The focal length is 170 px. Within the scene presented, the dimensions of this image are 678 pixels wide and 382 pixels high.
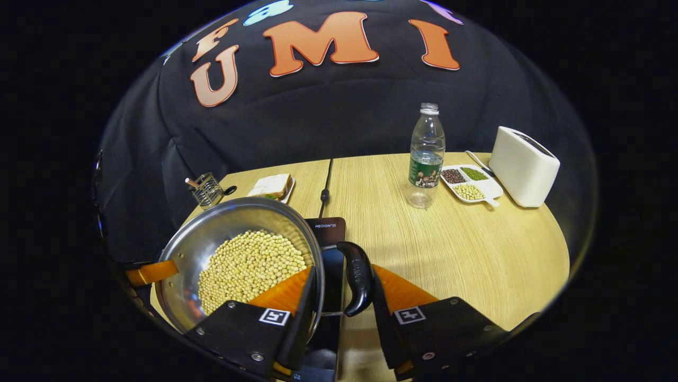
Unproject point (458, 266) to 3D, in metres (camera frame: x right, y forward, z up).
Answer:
(0.194, 0.203, -0.130)

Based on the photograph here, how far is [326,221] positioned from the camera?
0.894 feet

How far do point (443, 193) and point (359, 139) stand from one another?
1.222 feet

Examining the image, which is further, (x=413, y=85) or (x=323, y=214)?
(x=413, y=85)

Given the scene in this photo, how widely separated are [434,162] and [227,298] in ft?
1.278

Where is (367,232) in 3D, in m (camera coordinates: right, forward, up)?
(0.051, 0.305, -0.078)

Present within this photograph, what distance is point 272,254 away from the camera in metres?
0.193

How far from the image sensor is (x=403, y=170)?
17.61 inches

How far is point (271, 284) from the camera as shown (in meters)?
0.158

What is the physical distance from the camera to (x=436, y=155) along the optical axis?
9.78 inches

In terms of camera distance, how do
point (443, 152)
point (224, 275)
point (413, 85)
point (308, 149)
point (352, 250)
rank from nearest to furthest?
point (352, 250)
point (224, 275)
point (443, 152)
point (413, 85)
point (308, 149)

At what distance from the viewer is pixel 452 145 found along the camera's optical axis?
1.811 ft

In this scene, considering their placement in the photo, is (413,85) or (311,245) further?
(413,85)

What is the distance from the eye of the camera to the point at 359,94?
46.8 cm

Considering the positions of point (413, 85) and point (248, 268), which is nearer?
point (248, 268)

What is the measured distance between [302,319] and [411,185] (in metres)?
0.315

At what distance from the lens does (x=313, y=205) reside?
390 millimetres

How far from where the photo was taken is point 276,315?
5.9cm

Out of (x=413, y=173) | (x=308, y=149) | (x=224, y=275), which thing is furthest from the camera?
(x=308, y=149)

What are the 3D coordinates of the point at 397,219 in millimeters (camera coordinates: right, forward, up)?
(112, 317, -53)

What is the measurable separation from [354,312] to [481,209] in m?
0.370

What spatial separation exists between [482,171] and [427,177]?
0.266 metres

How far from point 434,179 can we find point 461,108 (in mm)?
479
